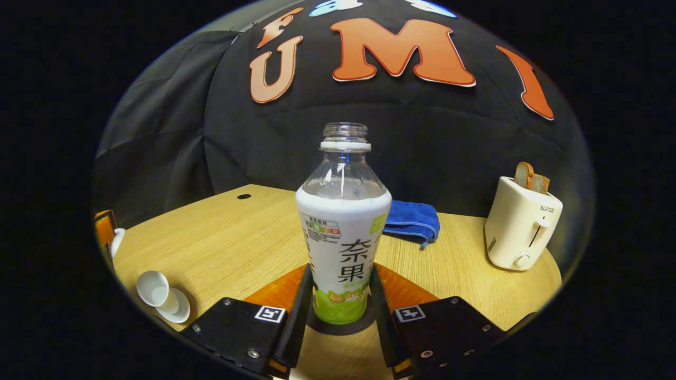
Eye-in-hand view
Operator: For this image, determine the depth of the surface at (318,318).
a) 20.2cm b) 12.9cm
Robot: b
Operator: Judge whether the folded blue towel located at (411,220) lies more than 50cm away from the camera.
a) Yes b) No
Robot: b
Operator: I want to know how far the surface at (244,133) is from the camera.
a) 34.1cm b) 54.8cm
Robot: b
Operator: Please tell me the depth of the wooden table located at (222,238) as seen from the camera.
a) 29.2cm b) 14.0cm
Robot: a
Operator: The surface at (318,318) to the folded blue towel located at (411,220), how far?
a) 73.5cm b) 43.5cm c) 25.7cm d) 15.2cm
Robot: c
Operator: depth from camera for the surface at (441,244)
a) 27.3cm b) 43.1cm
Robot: a
